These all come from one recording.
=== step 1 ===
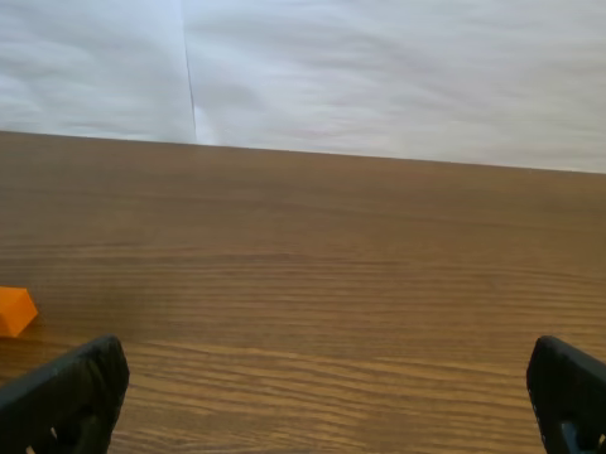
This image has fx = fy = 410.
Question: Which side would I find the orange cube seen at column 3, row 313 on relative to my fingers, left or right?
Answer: left

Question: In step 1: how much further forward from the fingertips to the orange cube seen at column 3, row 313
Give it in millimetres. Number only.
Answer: 157

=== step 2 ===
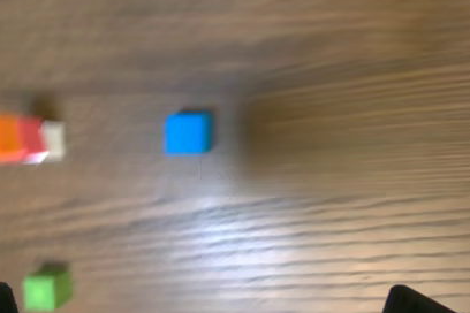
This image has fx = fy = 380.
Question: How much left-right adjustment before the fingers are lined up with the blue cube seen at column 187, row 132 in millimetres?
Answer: left by 12

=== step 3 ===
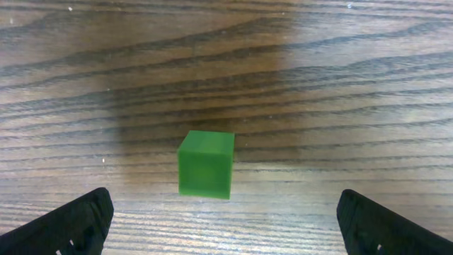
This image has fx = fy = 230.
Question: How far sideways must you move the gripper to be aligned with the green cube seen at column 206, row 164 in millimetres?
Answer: left by 9

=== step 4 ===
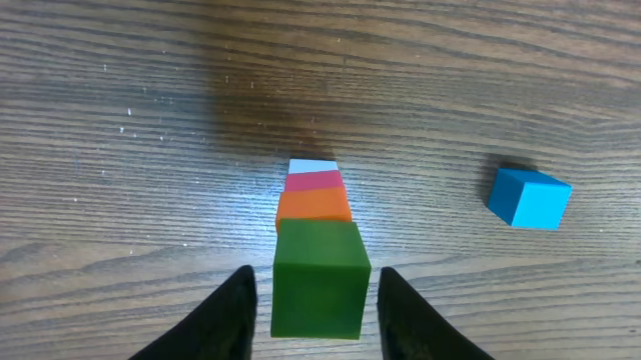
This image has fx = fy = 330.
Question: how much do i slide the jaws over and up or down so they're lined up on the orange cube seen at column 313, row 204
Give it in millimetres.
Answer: left by 3 / up by 12

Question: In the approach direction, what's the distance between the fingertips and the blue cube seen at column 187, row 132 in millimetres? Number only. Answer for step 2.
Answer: 164

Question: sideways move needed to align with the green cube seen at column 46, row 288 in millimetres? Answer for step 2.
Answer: left by 120

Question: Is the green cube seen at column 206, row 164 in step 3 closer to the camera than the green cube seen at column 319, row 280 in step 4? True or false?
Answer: false

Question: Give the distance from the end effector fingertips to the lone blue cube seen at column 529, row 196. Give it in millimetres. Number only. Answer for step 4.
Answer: 130

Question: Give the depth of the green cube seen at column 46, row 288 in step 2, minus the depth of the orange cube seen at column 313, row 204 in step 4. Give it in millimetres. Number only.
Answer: 169

